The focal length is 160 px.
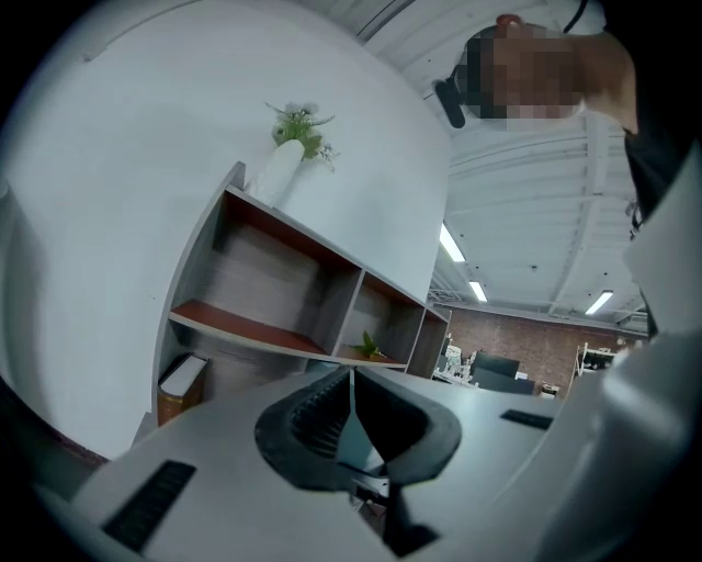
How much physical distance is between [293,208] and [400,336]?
543mm

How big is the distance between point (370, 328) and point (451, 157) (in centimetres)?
189.3

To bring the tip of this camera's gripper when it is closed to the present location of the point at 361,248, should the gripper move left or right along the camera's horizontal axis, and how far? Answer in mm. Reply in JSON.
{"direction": "right", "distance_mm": 36}

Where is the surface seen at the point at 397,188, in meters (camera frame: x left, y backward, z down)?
(-0.214, -0.643, -0.412)

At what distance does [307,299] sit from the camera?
0.439 meters

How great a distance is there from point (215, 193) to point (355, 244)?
40.8 centimetres

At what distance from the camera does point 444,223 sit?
1.720 m

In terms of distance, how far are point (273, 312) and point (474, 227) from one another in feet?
9.169

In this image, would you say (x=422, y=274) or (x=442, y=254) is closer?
(x=422, y=274)

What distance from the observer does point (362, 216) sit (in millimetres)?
542

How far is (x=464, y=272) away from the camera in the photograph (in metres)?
3.157

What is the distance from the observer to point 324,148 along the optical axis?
0.408 metres

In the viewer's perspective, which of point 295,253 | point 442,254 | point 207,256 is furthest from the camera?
point 442,254

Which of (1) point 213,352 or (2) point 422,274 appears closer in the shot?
(1) point 213,352

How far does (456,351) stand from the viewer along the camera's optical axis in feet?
9.722

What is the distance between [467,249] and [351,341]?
10.091 ft

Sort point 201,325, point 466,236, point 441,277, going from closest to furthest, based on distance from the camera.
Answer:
point 201,325
point 466,236
point 441,277

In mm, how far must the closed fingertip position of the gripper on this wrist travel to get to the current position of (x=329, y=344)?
266

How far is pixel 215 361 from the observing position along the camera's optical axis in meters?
0.306

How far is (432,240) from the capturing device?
32.48 inches

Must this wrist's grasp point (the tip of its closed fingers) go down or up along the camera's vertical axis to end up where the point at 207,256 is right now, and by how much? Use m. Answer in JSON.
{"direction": "up", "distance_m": 0.110}

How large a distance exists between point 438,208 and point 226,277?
3.490 feet

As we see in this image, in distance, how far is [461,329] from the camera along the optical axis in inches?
171.10

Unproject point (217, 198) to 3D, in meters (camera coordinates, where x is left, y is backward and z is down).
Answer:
(0.201, -0.198, -0.131)

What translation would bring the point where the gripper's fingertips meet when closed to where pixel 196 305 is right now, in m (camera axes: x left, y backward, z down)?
(0.306, -0.146, -0.009)

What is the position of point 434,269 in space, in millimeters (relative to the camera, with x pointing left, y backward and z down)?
(-2063, -3665, -325)

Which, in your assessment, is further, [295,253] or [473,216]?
[473,216]
